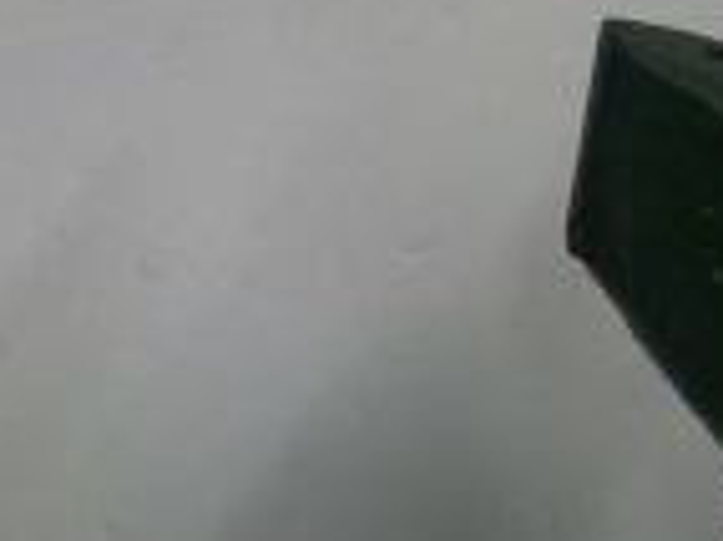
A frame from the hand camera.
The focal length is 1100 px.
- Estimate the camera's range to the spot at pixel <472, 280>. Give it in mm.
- About 143 millimeters.
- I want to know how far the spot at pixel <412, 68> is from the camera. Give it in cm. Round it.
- About 16 centimeters.
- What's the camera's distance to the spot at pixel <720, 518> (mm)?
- About 124 millimeters.
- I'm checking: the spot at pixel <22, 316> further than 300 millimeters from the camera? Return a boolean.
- False
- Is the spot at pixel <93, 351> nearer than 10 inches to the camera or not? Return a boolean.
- True
